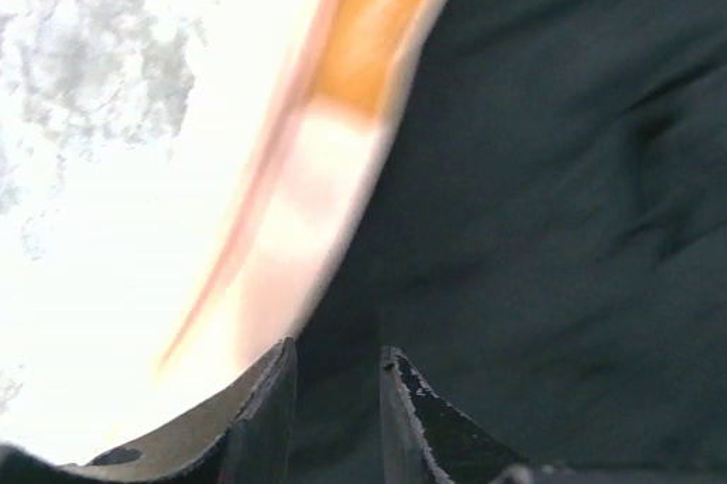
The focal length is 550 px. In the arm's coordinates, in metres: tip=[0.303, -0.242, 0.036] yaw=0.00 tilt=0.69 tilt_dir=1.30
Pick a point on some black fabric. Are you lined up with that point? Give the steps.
Black fabric: at (582, 249)
Going straight down, the gripper lands at: (327, 337)
Offset right in the image ≈ 0.079 m
Offset up in the image ≈ 0.026 m
Image right, in the arm's axes = (cos(yaw), sin(yaw)) = (cos(0.00), sin(0.00)) = (1.000, 0.000)
Image up, in the arm's axes = (-sin(yaw), cos(yaw)) = (0.000, 1.000)
Move = offset right · image right + offset up · image up = 0.079 · (1.000, 0.000) + 0.026 · (0.000, 1.000) = (0.079, 0.026) m
Target = tip + move = (0.303, -0.242) + (0.079, 0.026) = (0.382, -0.216) m
Length of the move = √(0.079² + 0.026²) = 0.083 m
Lined up (within 0.02 m)? 0.083 ≥ 0.02, so no
